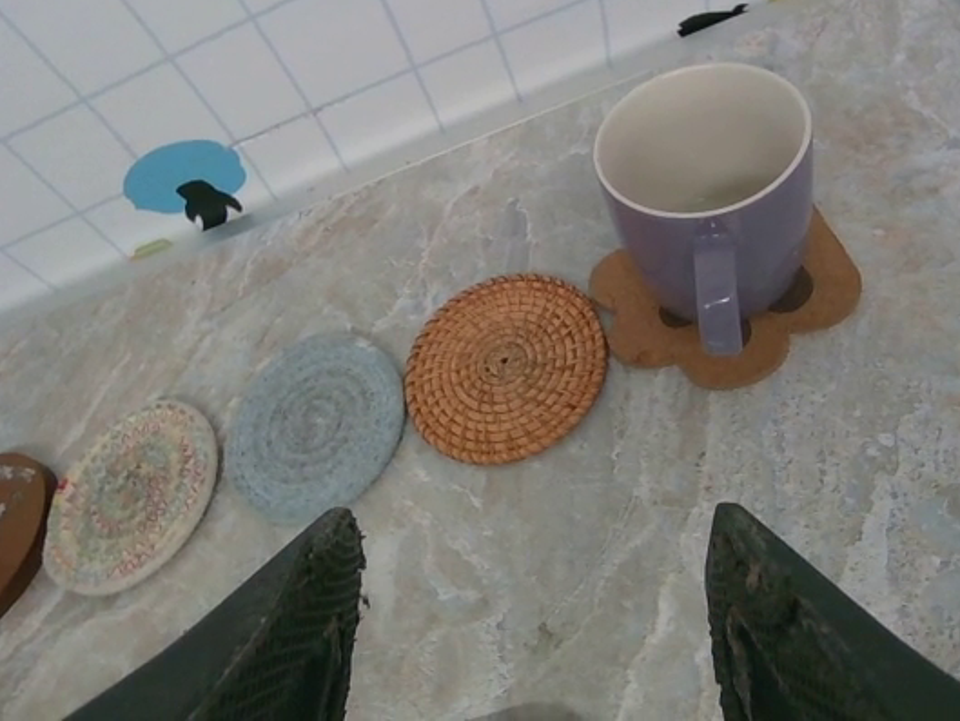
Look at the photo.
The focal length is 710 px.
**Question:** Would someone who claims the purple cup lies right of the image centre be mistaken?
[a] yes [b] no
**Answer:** [b] no

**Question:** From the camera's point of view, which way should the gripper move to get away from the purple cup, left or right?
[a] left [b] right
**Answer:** [a] left

